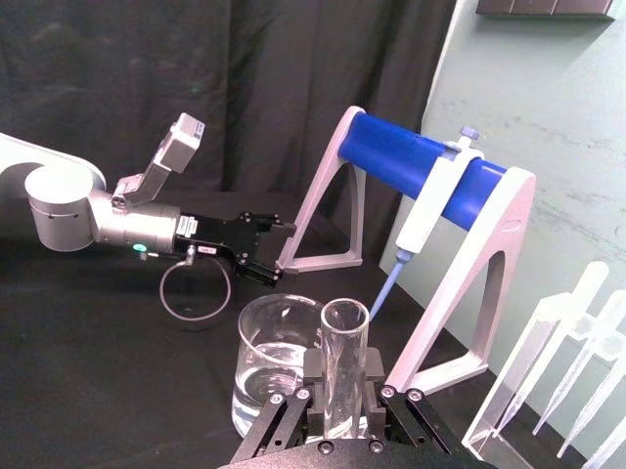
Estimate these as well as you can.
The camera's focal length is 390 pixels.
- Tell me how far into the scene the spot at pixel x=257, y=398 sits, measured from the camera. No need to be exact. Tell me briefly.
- The range from the camera to the spot at pixel x=257, y=398 is 33 cm.
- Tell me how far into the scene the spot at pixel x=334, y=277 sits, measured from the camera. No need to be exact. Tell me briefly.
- The range from the camera to the spot at pixel x=334, y=277 is 66 cm.
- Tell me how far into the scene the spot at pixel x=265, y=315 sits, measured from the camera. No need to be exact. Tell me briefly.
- The range from the camera to the spot at pixel x=265, y=315 is 37 cm.
